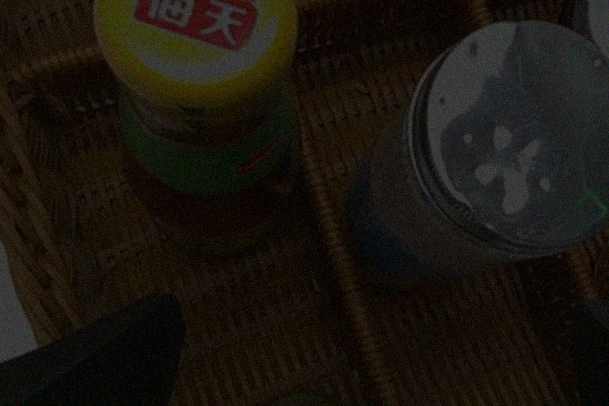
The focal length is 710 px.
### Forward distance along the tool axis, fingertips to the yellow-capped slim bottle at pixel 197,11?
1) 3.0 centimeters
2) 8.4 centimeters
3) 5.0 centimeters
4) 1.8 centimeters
4) 1.8 centimeters

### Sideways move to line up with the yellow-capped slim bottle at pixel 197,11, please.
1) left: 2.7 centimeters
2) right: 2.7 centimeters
1) left: 2.7 centimeters

